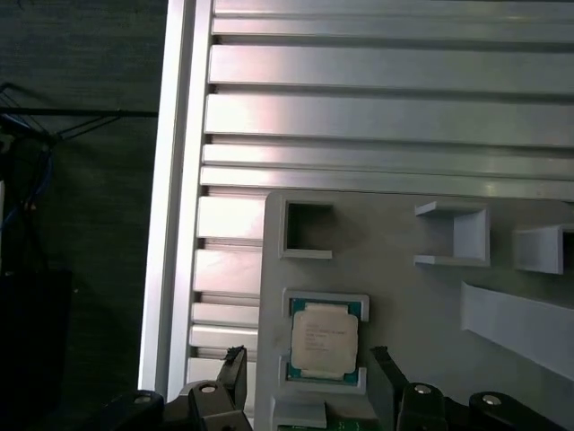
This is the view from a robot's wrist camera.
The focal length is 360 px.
the surface at <183, 366> distance from lens - 10.3 inches.
the surface at <30, 210> distance from lens - 44.1 inches.
further back: the surface at <39, 168> or the surface at <281, 55> - The surface at <39, 168>.
camera depth of the surface at <178, 375> - 10.3 inches.
distance between the surface at <30, 210> and the surface at <281, 55> - 46.2 inches.
